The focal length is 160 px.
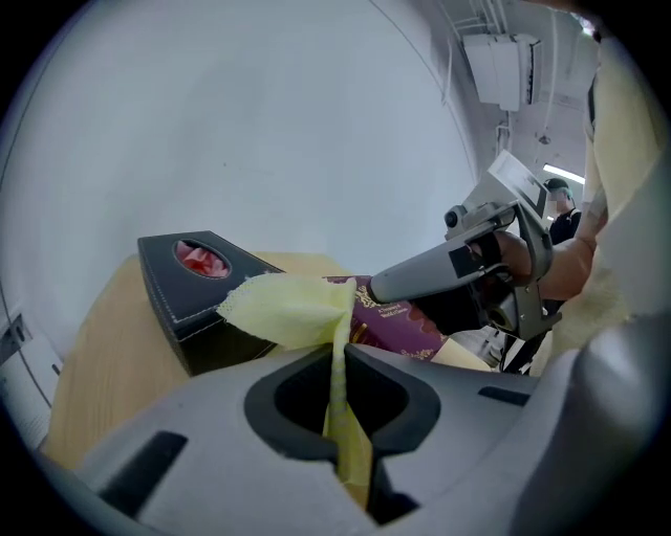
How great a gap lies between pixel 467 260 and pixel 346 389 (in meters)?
0.113

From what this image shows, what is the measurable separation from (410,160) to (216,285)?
1.011 meters

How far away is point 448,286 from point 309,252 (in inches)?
20.67

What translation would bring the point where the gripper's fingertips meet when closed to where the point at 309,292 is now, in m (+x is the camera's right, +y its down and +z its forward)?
(-0.027, -0.035, 0.003)

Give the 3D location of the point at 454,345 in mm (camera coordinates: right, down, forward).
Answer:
(251, 168, 268)

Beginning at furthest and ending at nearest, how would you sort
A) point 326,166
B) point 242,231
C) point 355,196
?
point 355,196 > point 326,166 > point 242,231

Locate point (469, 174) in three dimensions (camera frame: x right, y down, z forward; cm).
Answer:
(185.1, -128.9, 161.5)

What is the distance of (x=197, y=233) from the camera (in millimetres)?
200

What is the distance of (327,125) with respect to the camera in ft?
1.362

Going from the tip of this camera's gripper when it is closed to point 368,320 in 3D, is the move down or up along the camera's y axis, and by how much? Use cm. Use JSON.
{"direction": "down", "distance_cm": 2.4}

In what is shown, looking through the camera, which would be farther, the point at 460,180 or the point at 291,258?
the point at 460,180

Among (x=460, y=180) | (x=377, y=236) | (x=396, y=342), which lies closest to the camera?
(x=396, y=342)

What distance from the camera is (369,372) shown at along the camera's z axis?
0.237 feet

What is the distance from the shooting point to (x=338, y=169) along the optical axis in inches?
20.05

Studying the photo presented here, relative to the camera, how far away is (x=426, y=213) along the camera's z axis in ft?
3.506

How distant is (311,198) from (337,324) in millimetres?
483

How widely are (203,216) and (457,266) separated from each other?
1.617ft

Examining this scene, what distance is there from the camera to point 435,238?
1405mm

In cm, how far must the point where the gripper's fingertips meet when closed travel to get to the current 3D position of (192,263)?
18.3

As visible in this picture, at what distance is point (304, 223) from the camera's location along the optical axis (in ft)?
1.703

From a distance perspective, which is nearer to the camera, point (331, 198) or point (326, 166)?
point (326, 166)

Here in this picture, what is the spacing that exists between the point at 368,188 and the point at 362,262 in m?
0.354

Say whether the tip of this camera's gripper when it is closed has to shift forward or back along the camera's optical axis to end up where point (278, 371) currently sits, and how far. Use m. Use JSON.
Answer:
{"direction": "back", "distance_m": 0.044}

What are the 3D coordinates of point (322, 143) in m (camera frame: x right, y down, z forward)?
(-0.042, -0.400, 0.436)

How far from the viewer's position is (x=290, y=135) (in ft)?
1.216

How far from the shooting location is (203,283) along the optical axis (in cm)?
11.3
